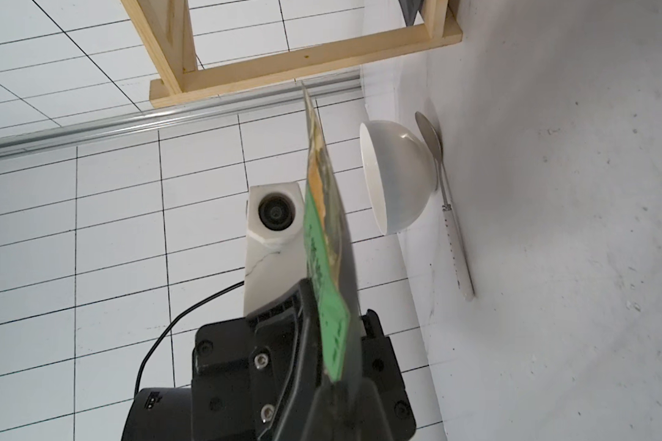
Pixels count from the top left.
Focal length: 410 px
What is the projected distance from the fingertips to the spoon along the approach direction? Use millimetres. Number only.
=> 279
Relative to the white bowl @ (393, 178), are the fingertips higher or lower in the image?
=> lower
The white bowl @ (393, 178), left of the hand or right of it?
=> right
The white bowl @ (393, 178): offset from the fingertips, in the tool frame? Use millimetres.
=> right 44 / down 98 / forward 295
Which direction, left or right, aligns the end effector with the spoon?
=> right
